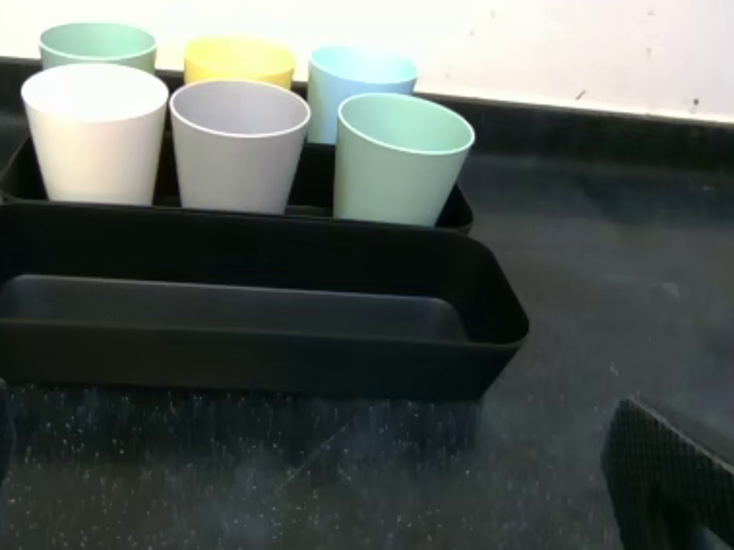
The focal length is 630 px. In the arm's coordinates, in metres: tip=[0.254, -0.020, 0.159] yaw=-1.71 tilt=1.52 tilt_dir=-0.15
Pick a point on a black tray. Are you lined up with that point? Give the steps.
Black tray: at (20, 177)
Going straight down, the gripper lands: below the image
Offset right in the image ≈ -0.146 m
Offset up in the image ≈ 0.241 m
Image right, in the arm's axes = (cos(yaw), sin(yaw)) = (cos(-1.71), sin(-1.71)) = (-0.139, -0.990)
Image up, in the arm's axes = (-sin(yaw), cos(yaw)) = (0.990, -0.139)
Move = offset right × image right + offset up × image up = -0.146 × (-0.139, -0.990) + 0.241 × (0.990, -0.139) = (0.259, 0.111) m
Target = tip + move = (0.254, -0.020) + (0.259, 0.111) = (0.513, 0.091) m
Length of the move = √(0.259² + 0.111²) = 0.282 m
Lined up (within 0.02 m)? 0.282 ≥ 0.02, so no
